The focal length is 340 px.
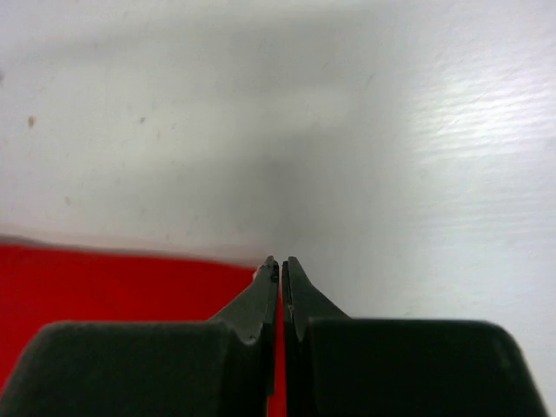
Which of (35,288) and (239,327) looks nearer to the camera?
(239,327)

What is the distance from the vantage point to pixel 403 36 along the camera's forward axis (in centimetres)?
13.1

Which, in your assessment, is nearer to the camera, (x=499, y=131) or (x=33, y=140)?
(x=499, y=131)

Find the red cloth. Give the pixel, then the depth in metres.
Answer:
[114, 281], 0.199 metres

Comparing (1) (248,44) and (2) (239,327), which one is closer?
(2) (239,327)

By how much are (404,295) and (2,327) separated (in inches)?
10.21

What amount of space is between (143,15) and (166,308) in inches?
5.87

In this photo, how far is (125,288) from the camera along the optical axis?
0.648 ft

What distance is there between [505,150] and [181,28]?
0.477ft

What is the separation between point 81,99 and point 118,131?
0.083 feet

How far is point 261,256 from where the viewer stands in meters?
0.17

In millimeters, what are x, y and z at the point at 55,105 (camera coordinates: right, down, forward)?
(-119, -55, 177)

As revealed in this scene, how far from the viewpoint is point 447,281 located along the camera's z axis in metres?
0.15

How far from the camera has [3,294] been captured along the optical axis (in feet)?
0.73

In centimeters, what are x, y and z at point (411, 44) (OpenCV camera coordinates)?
(5.0, -6.4, 13.1)

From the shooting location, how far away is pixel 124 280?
197 millimetres

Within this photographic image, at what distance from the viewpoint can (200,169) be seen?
0.17m

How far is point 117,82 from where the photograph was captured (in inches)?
6.48
